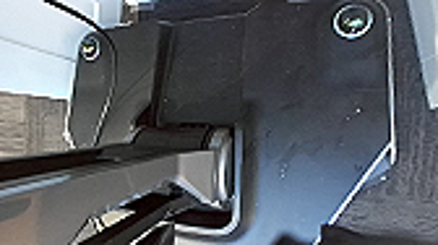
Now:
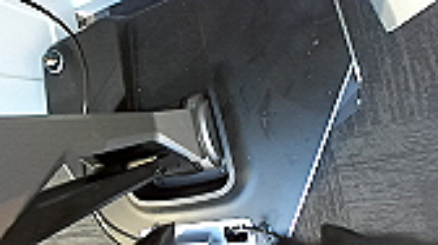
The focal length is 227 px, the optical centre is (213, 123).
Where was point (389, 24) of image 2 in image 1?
[434, 101]
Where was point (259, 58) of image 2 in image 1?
[294, 108]
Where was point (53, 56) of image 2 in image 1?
[90, 43]
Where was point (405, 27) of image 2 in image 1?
out of view
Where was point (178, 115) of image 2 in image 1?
[201, 158]
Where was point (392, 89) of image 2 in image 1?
[417, 164]
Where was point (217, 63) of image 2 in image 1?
[251, 100]
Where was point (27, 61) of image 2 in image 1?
[64, 39]
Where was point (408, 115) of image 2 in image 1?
[427, 195]
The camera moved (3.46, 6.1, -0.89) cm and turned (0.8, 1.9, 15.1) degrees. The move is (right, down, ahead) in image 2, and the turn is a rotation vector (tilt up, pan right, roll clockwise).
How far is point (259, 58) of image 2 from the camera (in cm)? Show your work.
Match in image 1: (294, 108)
Lens distortion: small
Without the rotation = (294, 108) rotated by (-0.8, -1.9, -15.1) degrees = (279, 92)
Disparity in y = 92 - 58 = 34 px
Pixels from centre = 92 - 123 = -31 px
Depth = (focal length * move down - pixels from centre * move ahead) / disparity = (227 * 6.1 - (-31) * (-0.89)) / 34 = (1384.7 - 27.59) / 34 = 1357.11 / 34 = 39.9 cm
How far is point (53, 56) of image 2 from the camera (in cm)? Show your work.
Match in image 1: (90, 43)
Lens distortion: small
Without the rotation = (90, 43) rotated by (-0.8, -1.9, -15.1) degrees = (64, 81)
Disparity in y = 81 - 56 = 25 px
Pixels from centre = 81 - 123 = -42 px
Depth = (focal length * move down - pixels from centre * move ahead) / disparity = (227 * 6.1 - (-42) * (-0.89)) / 25 = (1384.7 - 37.38) / 25 = 1347.32 / 25 = 53.9 cm
